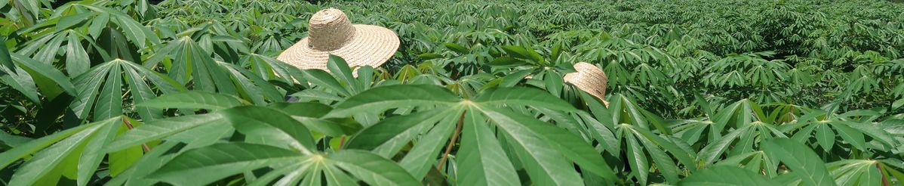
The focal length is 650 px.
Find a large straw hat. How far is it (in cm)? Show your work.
Position in the image: (341, 42)
Endpoints: (279, 54), (398, 40)
Size in pixels = √((398 − 279)² + (54 − 40)²) = 120 px
Actual size ≈ 48.2 cm
Depth = focal length × actual size / size in pixels = 650 × 48.2 / 120 = 261.1 cm
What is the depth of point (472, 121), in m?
0.638
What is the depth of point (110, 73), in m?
1.027
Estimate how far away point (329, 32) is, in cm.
257.3
